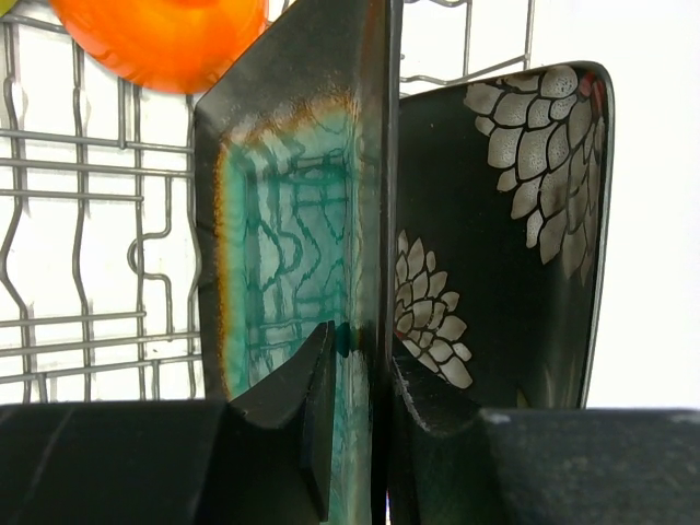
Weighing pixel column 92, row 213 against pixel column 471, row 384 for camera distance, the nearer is pixel column 471, row 384.
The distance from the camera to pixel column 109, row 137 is 24.0 centimeters.
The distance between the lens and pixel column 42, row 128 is 22.6 centimeters.
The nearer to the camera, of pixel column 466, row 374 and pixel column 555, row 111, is pixel column 555, row 111.
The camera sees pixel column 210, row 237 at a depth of 24.5 centimeters.
